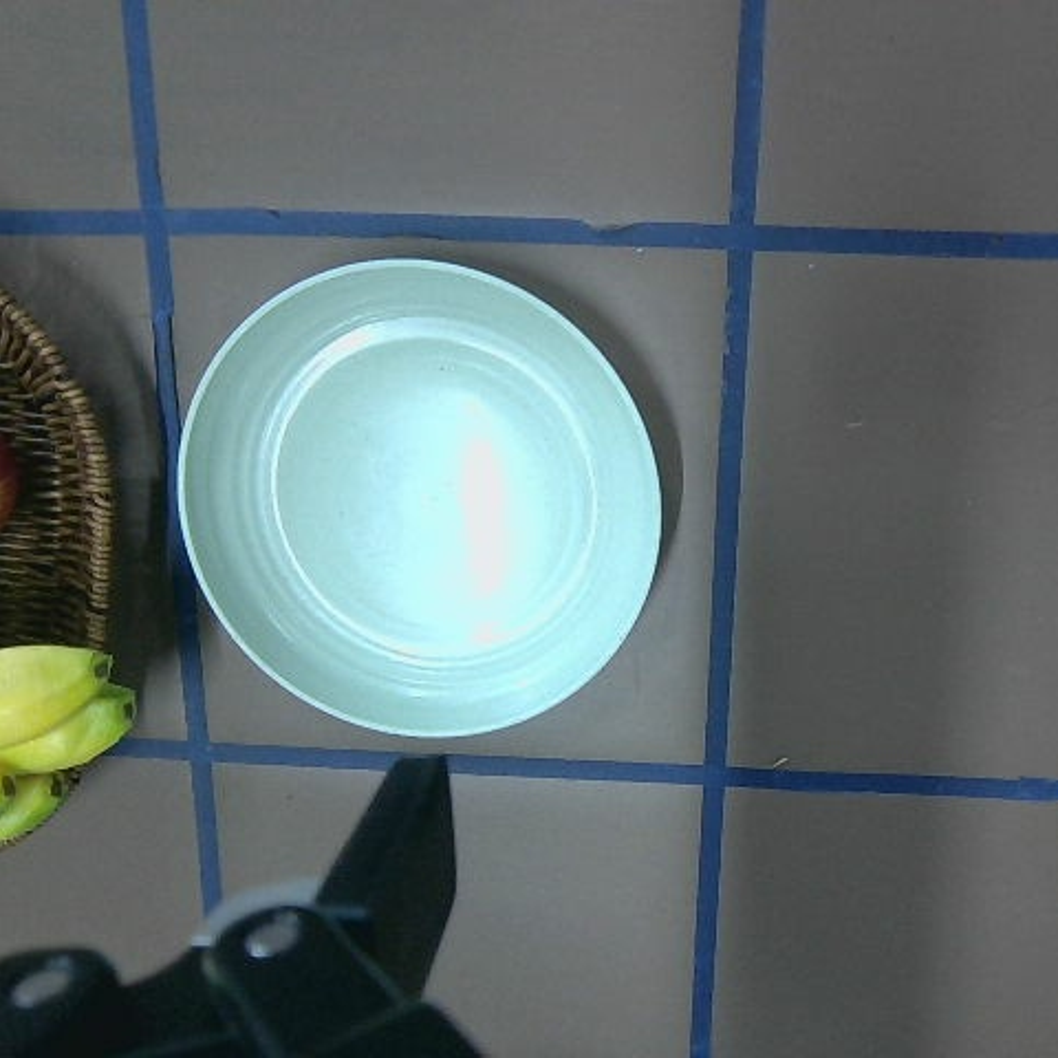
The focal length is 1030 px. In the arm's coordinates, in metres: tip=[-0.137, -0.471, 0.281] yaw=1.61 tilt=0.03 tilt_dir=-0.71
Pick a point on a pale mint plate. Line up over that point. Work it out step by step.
Pale mint plate: at (422, 494)
Where the gripper would land: (742, 467)
Error right in the picture ≈ -0.134 m
Error up in the picture ≈ -0.009 m
Picture right, in the arm's axes = (cos(yaw), sin(yaw)) = (cos(1.61), sin(1.61)) = (-0.039, 0.999)
Picture up, in the arm's axes = (-sin(yaw), cos(yaw)) = (-0.999, -0.039)
Move = error right × picture right + error up × picture up = -0.134 × (-0.039, 0.999) + (-0.009) × (-0.999, -0.039) = (0.014, -0.134) m
New position = tip + move = (-0.137, -0.471) + (0.014, -0.134) = (-0.123, -0.605) m
Distance to move = √(0.014² + (-0.134)²) = 0.135 m
Lined up to begin with (within 0.02 m)? 0.135 ≥ 0.02, so no
